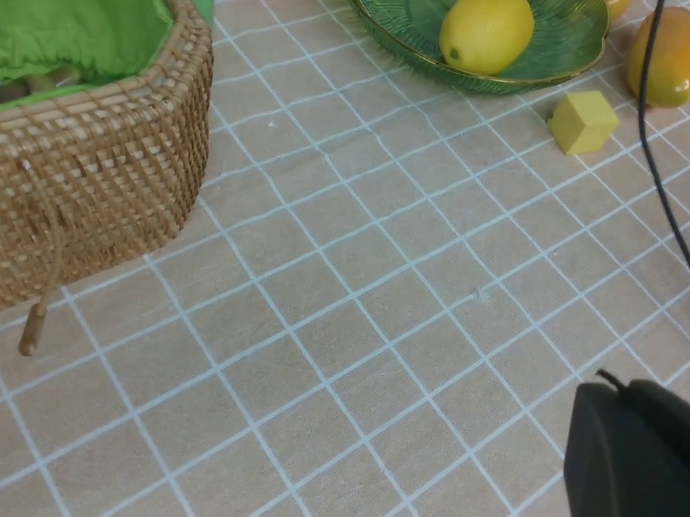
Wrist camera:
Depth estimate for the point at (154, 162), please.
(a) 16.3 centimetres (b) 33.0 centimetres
b
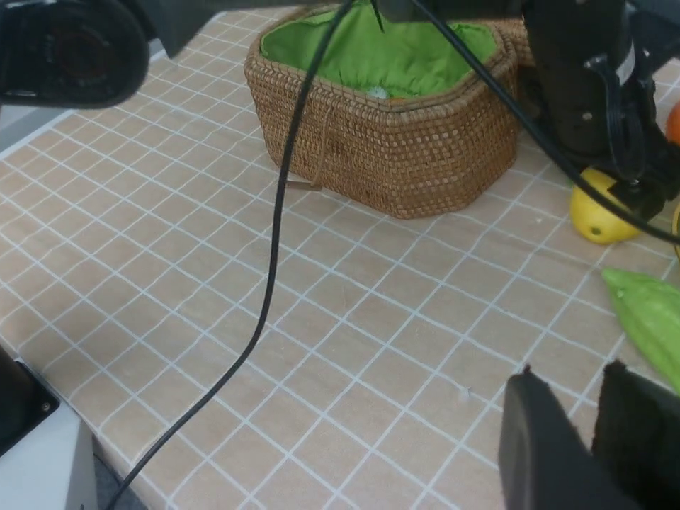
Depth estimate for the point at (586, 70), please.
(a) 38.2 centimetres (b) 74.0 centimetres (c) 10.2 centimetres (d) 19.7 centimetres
a
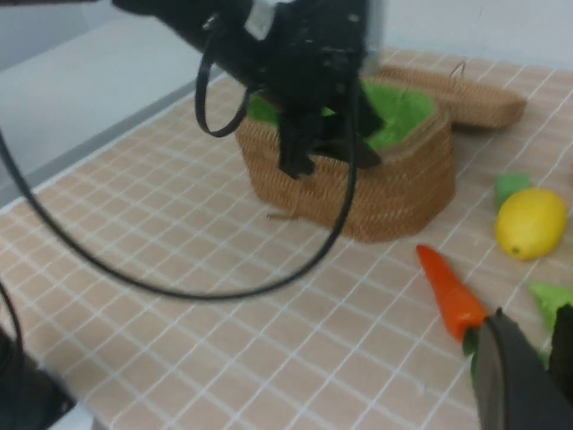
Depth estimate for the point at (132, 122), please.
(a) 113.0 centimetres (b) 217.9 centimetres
a
